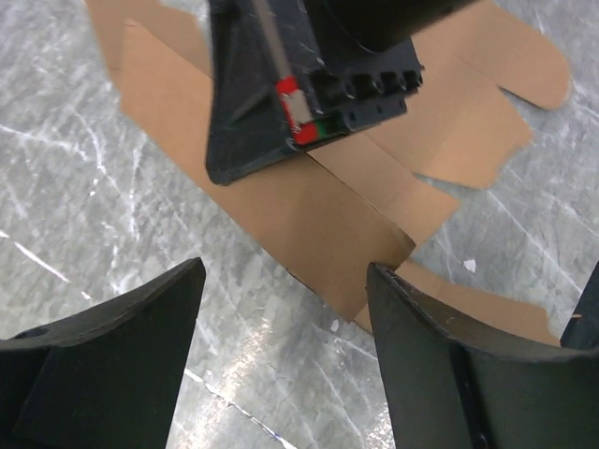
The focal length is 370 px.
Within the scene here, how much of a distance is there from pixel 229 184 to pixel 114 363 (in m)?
0.12

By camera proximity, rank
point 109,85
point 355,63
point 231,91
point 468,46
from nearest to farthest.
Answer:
1. point 355,63
2. point 231,91
3. point 468,46
4. point 109,85

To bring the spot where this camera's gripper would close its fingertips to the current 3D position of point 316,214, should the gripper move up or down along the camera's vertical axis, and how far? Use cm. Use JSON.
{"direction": "up", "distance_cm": 2.3}

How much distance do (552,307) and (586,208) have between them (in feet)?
0.25

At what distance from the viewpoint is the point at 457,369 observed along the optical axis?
65 millimetres

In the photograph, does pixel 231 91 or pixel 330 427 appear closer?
pixel 231 91

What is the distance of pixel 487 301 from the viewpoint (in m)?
0.25

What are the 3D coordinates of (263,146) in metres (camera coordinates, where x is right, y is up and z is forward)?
(-0.014, 0.033, 0.149)

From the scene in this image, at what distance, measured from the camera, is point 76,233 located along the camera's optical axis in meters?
0.30

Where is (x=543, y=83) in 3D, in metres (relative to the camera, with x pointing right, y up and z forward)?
(0.192, 0.112, 0.284)

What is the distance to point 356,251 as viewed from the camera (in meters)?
0.16

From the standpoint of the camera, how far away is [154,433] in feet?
0.34

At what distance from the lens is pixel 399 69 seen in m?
0.13

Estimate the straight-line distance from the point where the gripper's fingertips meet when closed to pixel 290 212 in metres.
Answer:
0.03

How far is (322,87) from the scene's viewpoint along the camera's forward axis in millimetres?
103

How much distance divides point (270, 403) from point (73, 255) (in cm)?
19.6

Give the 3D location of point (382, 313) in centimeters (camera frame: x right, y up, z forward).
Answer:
(2.8, -2.9, 12.3)

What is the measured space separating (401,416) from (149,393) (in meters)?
0.07

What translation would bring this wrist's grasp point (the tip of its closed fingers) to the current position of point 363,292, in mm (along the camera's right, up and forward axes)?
(35, -12, 15)

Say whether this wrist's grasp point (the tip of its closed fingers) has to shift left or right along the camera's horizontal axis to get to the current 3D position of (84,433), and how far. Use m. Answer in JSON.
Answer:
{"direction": "left", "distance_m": 0.037}

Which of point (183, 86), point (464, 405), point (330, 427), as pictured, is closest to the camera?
point (464, 405)

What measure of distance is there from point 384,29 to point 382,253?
8.9 cm

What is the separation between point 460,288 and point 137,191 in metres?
0.26

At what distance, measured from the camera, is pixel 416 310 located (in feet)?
0.31

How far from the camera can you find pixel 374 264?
0.14 m

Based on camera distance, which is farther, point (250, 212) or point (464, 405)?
point (250, 212)

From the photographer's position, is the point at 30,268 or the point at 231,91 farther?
the point at 30,268
